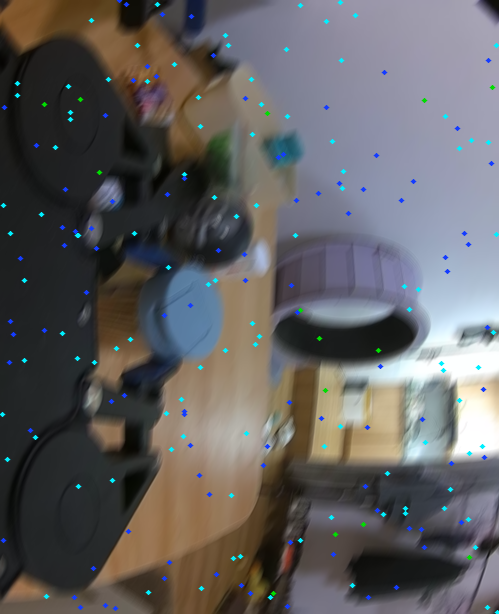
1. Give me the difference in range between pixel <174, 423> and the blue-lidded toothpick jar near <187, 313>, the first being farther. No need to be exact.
102 millimeters
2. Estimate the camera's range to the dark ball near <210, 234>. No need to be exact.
219 millimeters
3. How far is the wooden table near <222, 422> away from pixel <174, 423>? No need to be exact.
76 millimeters
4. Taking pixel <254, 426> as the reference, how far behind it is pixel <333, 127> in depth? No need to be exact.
428 millimeters
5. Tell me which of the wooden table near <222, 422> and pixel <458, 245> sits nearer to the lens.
the wooden table near <222, 422>
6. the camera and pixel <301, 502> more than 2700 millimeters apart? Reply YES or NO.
NO
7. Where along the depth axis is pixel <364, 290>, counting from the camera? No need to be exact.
995 millimeters
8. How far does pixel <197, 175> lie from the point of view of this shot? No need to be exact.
229 millimeters
